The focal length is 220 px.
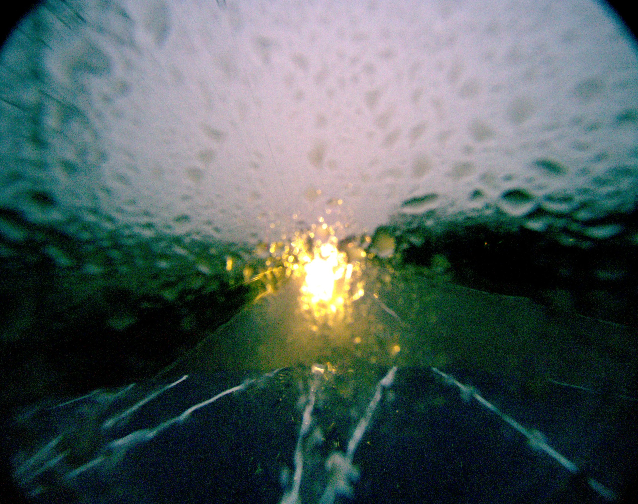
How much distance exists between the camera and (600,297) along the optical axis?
834 centimetres

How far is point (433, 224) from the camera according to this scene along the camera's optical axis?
27277mm

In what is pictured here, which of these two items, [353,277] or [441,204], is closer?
[353,277]

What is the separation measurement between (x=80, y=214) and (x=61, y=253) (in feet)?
7.25

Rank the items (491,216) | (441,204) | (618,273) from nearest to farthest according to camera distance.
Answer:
(618,273) < (491,216) < (441,204)

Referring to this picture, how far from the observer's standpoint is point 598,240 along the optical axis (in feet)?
30.6

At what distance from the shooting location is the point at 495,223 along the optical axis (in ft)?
46.3

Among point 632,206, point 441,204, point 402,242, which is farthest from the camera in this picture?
point 402,242

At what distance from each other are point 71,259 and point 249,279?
9.04 m

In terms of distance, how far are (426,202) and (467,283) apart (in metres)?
25.7

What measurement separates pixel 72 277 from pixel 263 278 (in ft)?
156

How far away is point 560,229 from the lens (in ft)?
42.0

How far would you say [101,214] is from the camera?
10652mm

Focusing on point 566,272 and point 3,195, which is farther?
point 566,272

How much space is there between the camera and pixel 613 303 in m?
7.68

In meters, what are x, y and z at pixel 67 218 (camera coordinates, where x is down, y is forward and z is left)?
(-1.46, 9.21, 10.38)

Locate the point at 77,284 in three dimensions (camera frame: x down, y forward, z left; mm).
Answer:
(4047, 30364, 32915)

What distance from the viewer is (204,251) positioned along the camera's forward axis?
21.1ft

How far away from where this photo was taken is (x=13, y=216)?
9.62 m

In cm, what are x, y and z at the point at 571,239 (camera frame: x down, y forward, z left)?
(-73, 1054, -1180)

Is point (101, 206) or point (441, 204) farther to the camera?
point (441, 204)

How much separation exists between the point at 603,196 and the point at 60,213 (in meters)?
26.4

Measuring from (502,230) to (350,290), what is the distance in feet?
36.1
